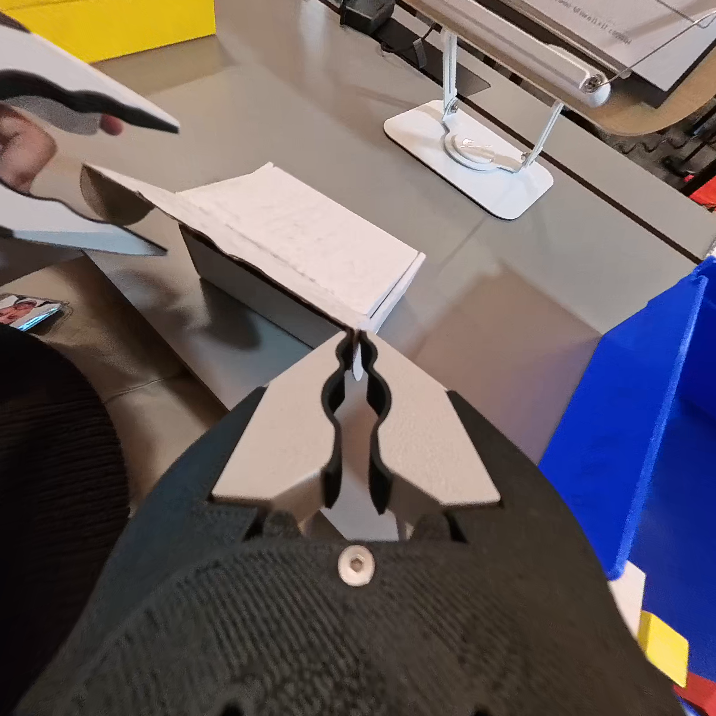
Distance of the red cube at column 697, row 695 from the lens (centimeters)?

The red cube at column 697, row 695 sits about 17.4 cm away.

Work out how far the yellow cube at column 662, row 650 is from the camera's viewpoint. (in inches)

Estimated at 6.8 in.

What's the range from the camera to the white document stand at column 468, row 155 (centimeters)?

40.7 cm or so.

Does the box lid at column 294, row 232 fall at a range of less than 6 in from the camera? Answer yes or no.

no

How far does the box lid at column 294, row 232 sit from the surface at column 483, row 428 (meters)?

It's about 0.172 m.

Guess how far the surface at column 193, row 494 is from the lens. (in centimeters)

Depth: 6.4 cm.

